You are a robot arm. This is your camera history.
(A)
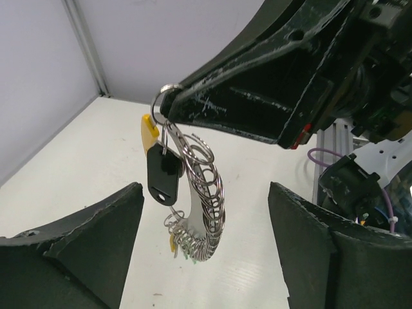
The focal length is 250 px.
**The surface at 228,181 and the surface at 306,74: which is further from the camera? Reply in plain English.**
The farther one is the surface at 228,181.

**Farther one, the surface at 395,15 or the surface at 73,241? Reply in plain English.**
The surface at 395,15 lies farther out.

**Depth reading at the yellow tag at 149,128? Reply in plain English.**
I'd estimate 13.7 cm.

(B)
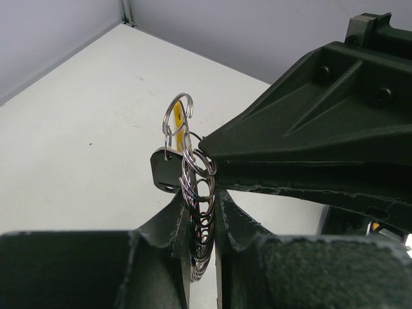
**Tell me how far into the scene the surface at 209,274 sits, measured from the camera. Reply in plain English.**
About 40.1 cm from the camera.

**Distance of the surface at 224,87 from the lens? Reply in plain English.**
I'd say 63.4 cm.

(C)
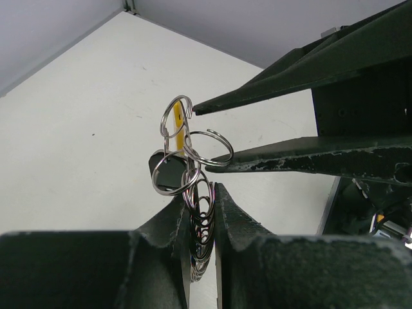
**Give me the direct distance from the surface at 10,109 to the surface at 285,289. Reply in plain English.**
Around 67.2 cm, point to point.

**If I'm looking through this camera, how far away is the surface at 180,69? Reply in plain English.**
Roughly 62.6 cm.

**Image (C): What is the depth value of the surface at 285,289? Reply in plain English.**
It's about 3.0 cm away.

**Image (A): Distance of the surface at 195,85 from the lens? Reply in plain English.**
I'd say 13.0 cm.

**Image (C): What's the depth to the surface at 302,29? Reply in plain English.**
Around 58.5 cm.

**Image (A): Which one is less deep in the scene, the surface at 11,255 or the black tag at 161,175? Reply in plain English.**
The surface at 11,255 is nearer the lens.

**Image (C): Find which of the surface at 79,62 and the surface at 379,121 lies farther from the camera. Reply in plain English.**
The farther one is the surface at 79,62.

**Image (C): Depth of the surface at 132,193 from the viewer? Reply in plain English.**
Somewhere near 45.6 cm.

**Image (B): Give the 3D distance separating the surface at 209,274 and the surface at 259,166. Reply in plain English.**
Looks like 33.6 cm.

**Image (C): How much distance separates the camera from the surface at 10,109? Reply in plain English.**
Roughly 53.4 cm.

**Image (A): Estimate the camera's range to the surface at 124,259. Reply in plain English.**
About 11.6 cm.

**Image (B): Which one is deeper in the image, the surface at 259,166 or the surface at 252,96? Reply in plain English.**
The more distant is the surface at 252,96.

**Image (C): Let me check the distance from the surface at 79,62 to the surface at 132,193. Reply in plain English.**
Straight line: 38.4 cm.

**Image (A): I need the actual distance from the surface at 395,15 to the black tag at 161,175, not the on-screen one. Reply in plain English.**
Straight line: 15.2 cm.

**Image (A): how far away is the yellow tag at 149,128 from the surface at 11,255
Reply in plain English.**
roughly 9.5 cm

